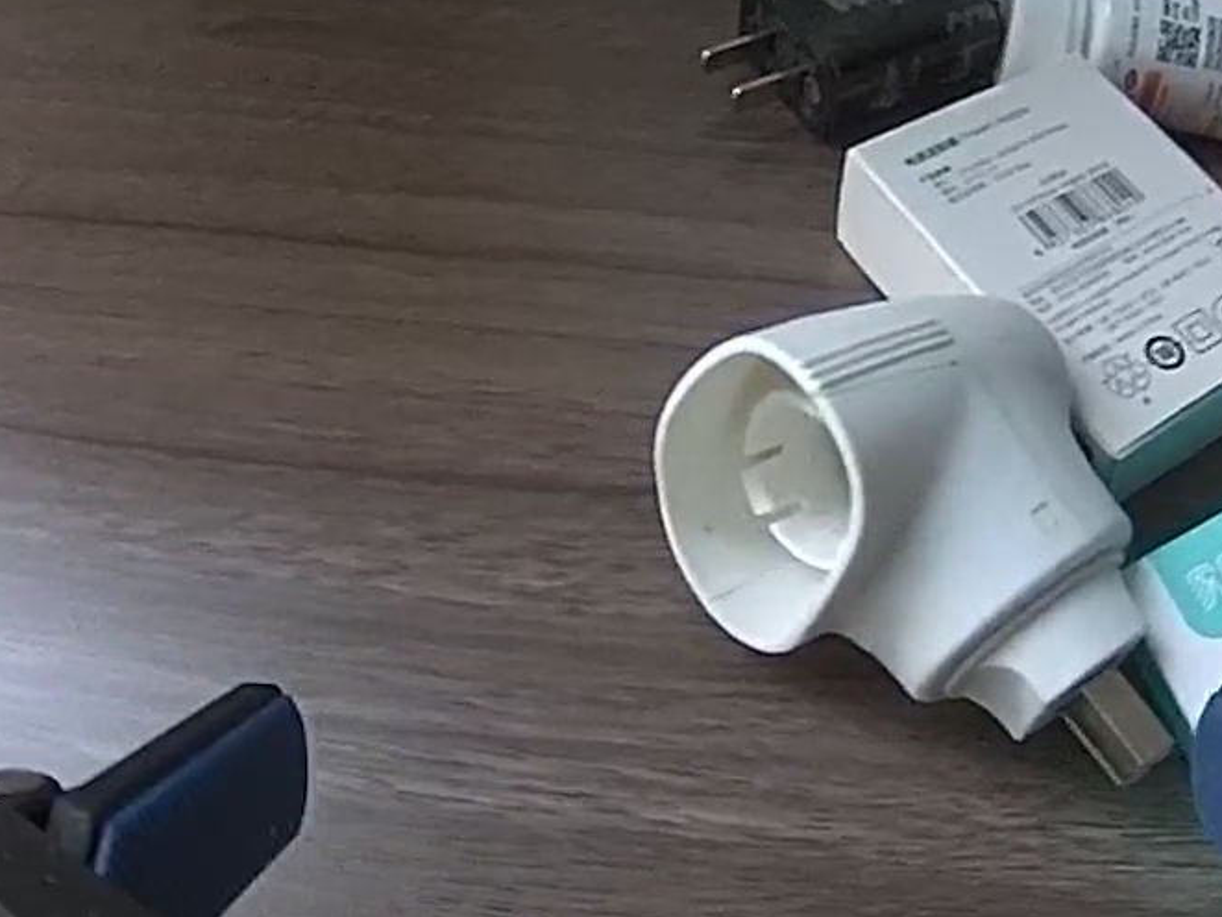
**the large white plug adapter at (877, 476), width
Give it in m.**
0.062 m.

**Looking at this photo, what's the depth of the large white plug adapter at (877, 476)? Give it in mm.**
182 mm.

